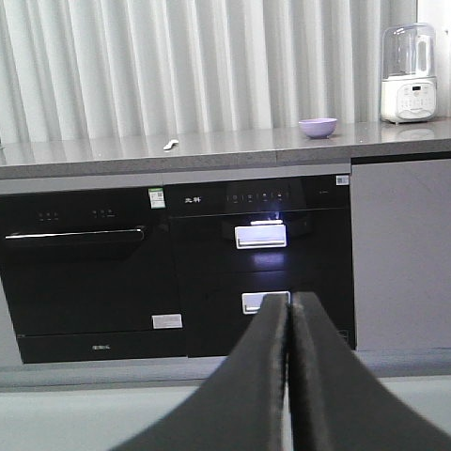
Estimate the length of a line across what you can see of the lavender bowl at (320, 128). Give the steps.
Real size ≈ 11.8 cm
Endpoints: (300, 128), (335, 128)
Apparent size = 335 − 300 = 35 px
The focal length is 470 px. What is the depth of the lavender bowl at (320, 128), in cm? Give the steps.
Distance = focal length × real size ÷ apparent size = 470 × 11.8 ÷ 35 = 158.5 cm
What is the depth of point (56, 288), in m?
1.56
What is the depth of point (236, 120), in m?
2.00
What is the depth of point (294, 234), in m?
1.49
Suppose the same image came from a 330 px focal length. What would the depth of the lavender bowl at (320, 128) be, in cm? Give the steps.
Distance = focal length × real size ÷ apparent size = 330 × 11.8 ÷ 35 = 111.3 cm
